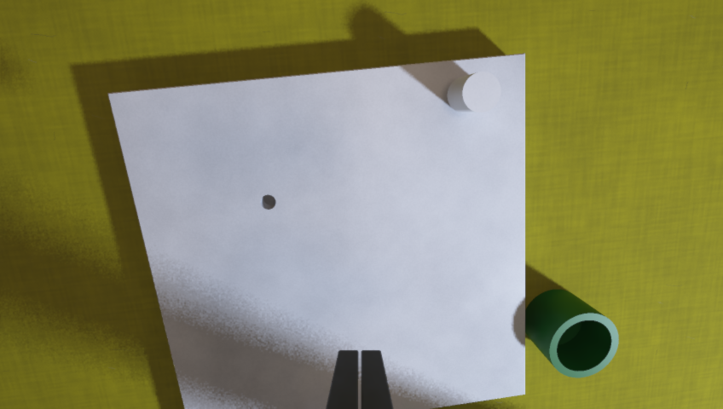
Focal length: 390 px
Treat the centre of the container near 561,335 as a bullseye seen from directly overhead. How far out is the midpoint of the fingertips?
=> approx. 0.148 m
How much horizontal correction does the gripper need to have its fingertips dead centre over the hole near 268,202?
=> approx. 0.051 m
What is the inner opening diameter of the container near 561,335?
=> approx. 0.033 m
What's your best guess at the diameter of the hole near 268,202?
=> approx. 0.008 m
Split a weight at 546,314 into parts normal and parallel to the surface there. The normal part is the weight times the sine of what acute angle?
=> approx. 1 degree
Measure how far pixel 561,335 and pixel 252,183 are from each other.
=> approx. 0.193 m
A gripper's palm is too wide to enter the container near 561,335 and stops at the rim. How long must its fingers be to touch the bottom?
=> approx. 0.026 m
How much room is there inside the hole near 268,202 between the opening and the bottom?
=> approx. 0.010 m
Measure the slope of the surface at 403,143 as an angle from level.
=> approx. 0 degrees
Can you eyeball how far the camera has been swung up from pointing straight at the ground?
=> approx. 14 degrees
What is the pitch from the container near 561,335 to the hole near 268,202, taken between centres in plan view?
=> approx. 0.198 m
